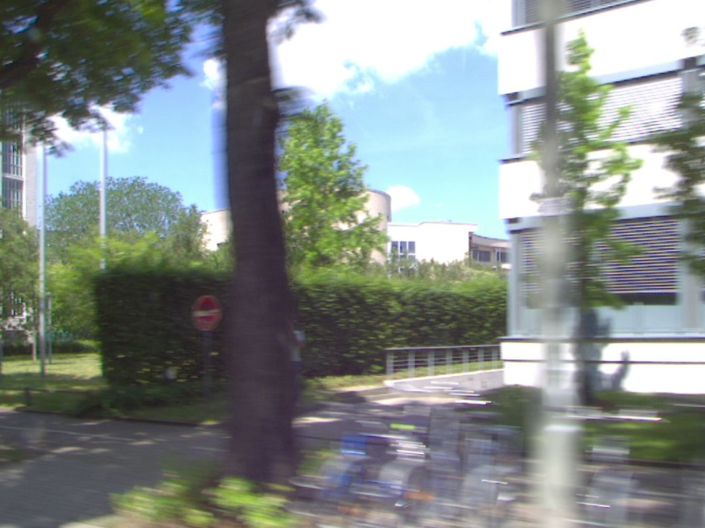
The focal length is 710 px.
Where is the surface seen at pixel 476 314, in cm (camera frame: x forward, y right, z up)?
(2725, 484, -188)

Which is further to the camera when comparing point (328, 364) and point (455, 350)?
point (455, 350)

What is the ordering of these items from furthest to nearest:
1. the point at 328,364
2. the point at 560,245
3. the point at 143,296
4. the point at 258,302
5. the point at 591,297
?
the point at 328,364 → the point at 143,296 → the point at 591,297 → the point at 258,302 → the point at 560,245

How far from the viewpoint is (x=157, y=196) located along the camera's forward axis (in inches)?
2340

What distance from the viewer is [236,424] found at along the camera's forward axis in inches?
230

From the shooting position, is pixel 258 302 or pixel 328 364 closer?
pixel 258 302

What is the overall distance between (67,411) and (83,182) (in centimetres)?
4927

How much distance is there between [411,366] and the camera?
20.3 metres

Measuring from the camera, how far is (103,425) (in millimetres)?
12560

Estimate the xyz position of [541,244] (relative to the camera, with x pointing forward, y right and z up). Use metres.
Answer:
(4.82, 1.29, 0.13)

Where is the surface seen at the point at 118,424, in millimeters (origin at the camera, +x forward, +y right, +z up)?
(12553, -4098, -2725)

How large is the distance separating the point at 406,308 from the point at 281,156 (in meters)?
17.2

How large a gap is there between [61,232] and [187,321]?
45655 millimetres

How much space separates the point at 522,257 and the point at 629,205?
2.79 m

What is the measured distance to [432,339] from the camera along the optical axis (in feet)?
80.8

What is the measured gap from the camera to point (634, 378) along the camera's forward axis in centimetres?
1560

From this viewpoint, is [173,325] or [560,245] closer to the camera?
[560,245]

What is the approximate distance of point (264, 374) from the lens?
5699 millimetres

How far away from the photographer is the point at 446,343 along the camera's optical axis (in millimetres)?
25185

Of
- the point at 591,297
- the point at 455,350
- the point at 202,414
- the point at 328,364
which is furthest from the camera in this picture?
the point at 455,350

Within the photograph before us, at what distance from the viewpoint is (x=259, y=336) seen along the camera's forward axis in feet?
18.8

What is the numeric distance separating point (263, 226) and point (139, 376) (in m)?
10.0

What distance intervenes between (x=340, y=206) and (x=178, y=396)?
1692 centimetres
